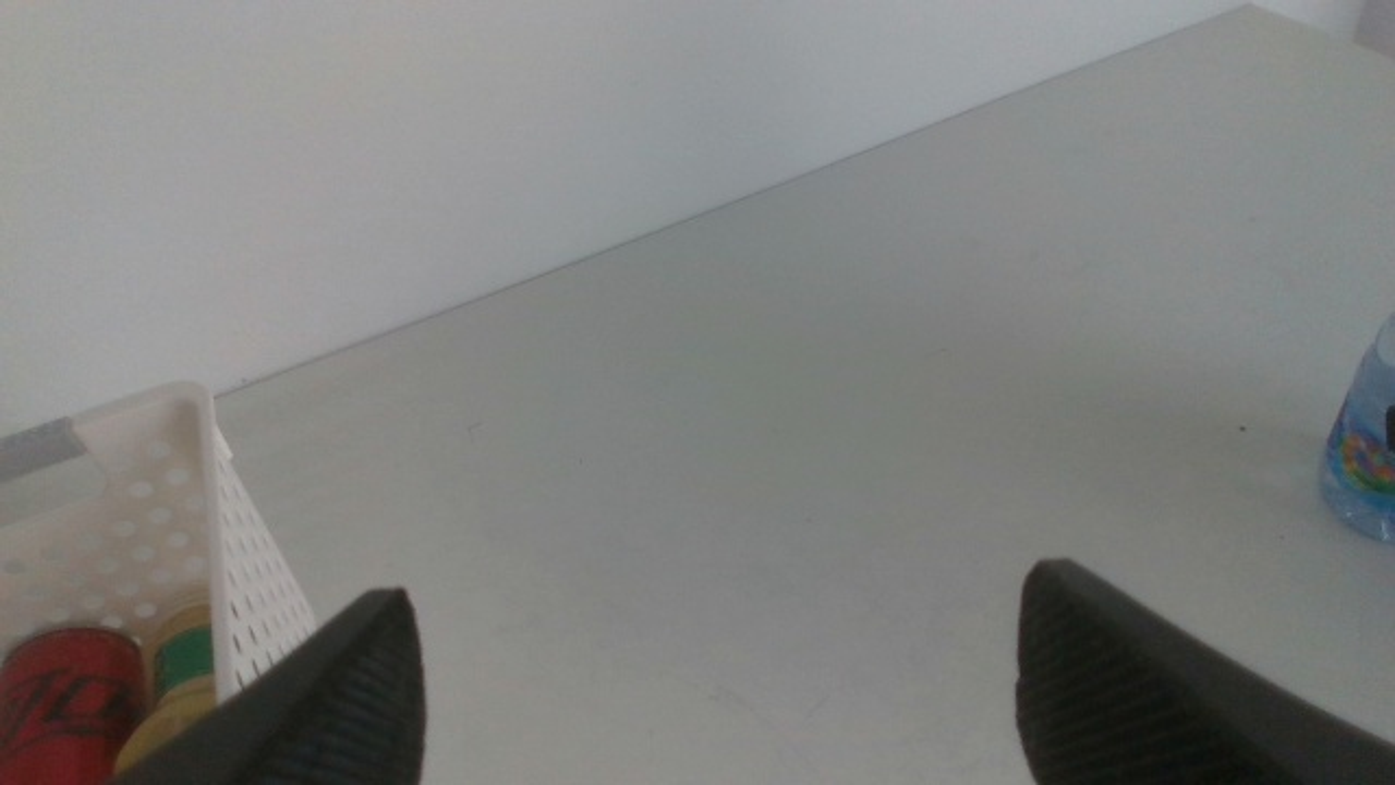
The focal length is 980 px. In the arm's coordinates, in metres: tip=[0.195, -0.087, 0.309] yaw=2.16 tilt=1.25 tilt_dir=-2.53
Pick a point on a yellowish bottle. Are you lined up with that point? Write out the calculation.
Yellowish bottle: at (182, 644)
Where the gripper would land if lowered vertically: below the picture
Error right in the picture ~ -0.251 m
Error up in the picture ~ 0.188 m
Picture right, in the arm's axes = (cos(yaw), sin(yaw)) = (cos(2.16), sin(2.16)) = (-0.556, 0.831)
Picture up, in the arm's axes = (-sin(yaw), cos(yaw)) = (-0.831, -0.556)
Move = error right * picture right + error up * picture up = -0.251 * (-0.556, 0.831) + 0.188 * (-0.831, -0.556) = (-0.017, -0.313) m
Target = tip + move = (0.195, -0.087) + (-0.017, -0.313) = (0.178, -0.400) m
Distance to move = sqrt((-0.017)**2 + (-0.313)**2) = 0.313 m
Lined up (within 0.02 m)? 0.313 >= 0.02, so no
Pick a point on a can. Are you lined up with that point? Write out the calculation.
Can: at (70, 674)
Where the gripper would land if lowered vertically: below the picture
Error right in the picture ~ -0.287 m
Error up in the picture ~ 0.170 m
Picture right, in the arm's axes = (cos(yaw), sin(yaw)) = (cos(2.16), sin(2.16)) = (-0.556, 0.831)
Picture up, in the arm's axes = (-sin(yaw), cos(yaw)) = (-0.831, -0.556)
Move = error right * picture right + error up * picture up = -0.287 * (-0.556, 0.831) + 0.170 * (-0.831, -0.556) = (0.018, -0.333) m
Target = tip + move = (0.195, -0.087) + (0.018, -0.333) = (0.213, -0.420) m
Distance to move = sqrt(0.018**2 + (-0.333)**2) = 0.333 m
Lined up (within 0.02 m)? 0.333 >= 0.02, so no
